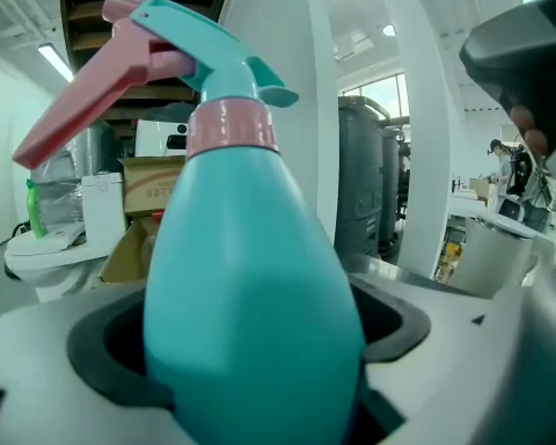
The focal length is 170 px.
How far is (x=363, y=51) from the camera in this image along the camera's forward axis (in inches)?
155.16

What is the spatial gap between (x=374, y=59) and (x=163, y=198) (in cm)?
726.0

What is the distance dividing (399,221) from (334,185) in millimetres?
2377

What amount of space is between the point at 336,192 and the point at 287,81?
1.416ft

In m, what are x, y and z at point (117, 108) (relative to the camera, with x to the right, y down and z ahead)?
(-1.711, -1.157, 1.162)

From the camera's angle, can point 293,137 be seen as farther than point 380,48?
No

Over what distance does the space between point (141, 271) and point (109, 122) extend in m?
1.99

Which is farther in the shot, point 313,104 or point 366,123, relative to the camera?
point 366,123

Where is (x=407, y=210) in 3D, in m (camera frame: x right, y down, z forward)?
(0.840, -0.053, 1.014)

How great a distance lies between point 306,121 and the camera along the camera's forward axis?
47.9cm

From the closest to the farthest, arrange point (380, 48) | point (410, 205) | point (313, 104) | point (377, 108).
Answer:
point (313, 104)
point (377, 108)
point (410, 205)
point (380, 48)

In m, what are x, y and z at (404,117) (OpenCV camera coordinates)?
(4.610, -3.493, 4.809)

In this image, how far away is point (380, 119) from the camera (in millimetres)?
808

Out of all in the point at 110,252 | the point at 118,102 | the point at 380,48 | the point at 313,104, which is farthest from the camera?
the point at 380,48

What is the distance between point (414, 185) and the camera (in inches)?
36.87

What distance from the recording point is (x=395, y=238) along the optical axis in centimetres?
141.9

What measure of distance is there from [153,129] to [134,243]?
24.40 inches

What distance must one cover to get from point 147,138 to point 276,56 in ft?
2.54

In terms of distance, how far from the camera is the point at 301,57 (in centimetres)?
41.7

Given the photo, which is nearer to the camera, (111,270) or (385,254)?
(111,270)

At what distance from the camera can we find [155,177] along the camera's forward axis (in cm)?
62.0

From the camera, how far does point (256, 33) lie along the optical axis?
0.59m

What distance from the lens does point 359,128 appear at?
711 mm
